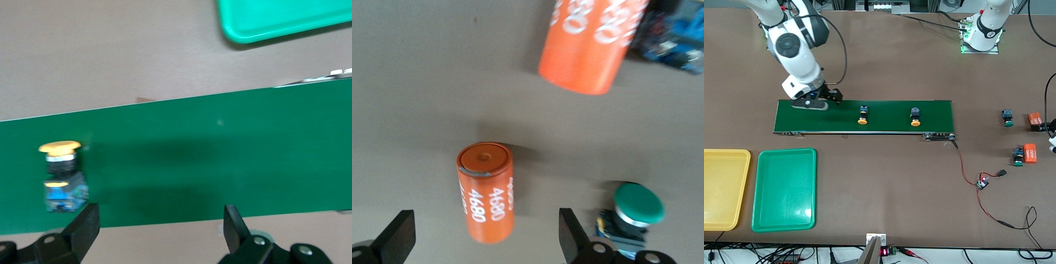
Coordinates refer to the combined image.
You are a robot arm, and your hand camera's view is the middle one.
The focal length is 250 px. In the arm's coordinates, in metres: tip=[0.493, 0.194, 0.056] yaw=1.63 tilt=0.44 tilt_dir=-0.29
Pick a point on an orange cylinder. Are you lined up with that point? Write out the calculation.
Orange cylinder: at (486, 191)
Where the gripper would land: (495, 186)
Gap right in the picture: about -0.007 m
Gap up in the picture: about -0.004 m
Picture right, in the arm's axes = (cos(yaw), sin(yaw)) = (cos(1.63), sin(1.63)) = (-0.059, 0.998)
Picture up, in the arm's axes = (-sin(yaw), cos(yaw)) = (-0.998, -0.059)
Move = gap right * picture right + gap up * picture up = -0.007 * (-0.059, 0.998) + (-0.004) * (-0.998, -0.059) = (0.004, -0.007) m
New position = tip + move = (0.493, 0.194) + (0.004, -0.007) = (0.497, 0.187) m
Distance to move = sqrt(0.004^2 + (-0.007)^2) = 0.008 m
Lined up (within 0.02 m)? 0.008 < 0.02, so yes
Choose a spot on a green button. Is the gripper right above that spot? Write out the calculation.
Green button: at (634, 210)
Where the gripper would land: (495, 186)
Gap right in the picture: about 0.109 m
Gap up in the picture: about -0.023 m
Picture right, in the arm's axes = (cos(yaw), sin(yaw)) = (cos(1.63), sin(1.63)) = (-0.059, 0.998)
Picture up, in the arm's axes = (-sin(yaw), cos(yaw)) = (-0.998, -0.059)
Move = gap right * picture right + gap up * picture up = 0.109 * (-0.059, 0.998) + (-0.023) * (-0.998, -0.059) = (0.017, 0.110) m
New position = tip + move = (0.493, 0.194) + (0.017, 0.110) = (0.510, 0.304) m
Distance to move = sqrt(0.017^2 + 0.110^2) = 0.111 m
Lined up (within 0.02 m)? 0.111 >= 0.02, so no
